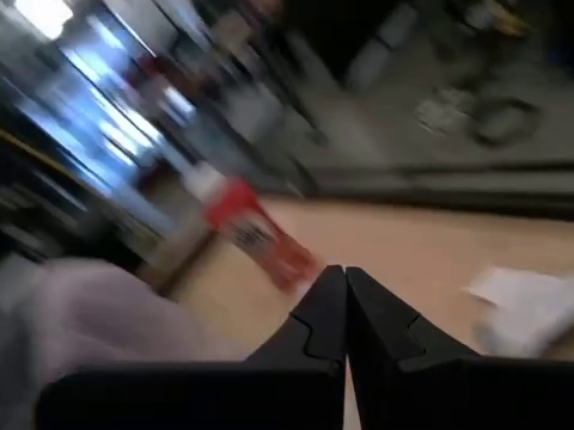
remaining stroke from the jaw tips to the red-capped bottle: 35.7 centimeters
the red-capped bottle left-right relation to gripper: Left
